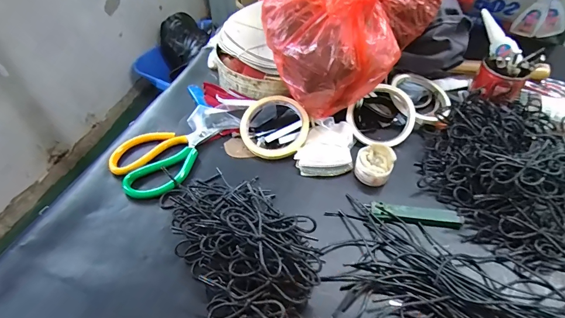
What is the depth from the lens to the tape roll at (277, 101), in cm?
46.4
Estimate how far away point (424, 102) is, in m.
0.493
